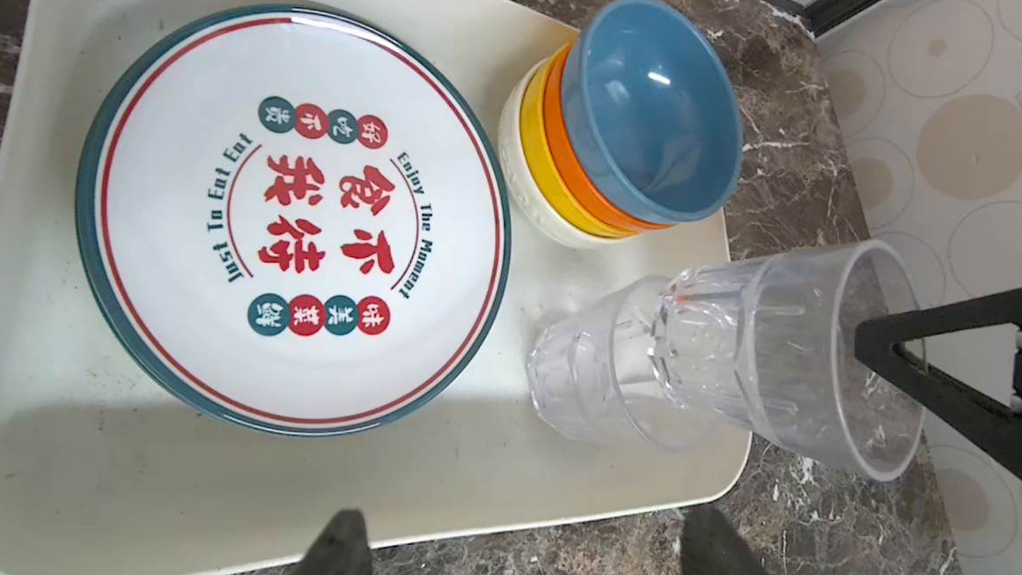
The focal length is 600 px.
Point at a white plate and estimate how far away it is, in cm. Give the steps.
Pixel: (299, 294)
Endpoints: (76, 186), (507, 255)
Span in pixels = sqrt((507 - 76)^2 + (255 - 186)^2) = 436 px
True span ≈ 19.8 cm
Depth = focal length * true span / span in pixels = 600 * 19.8 / 436 = 27.2 cm
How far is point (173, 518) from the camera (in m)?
0.246
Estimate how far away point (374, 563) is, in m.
0.289
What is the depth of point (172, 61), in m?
0.267
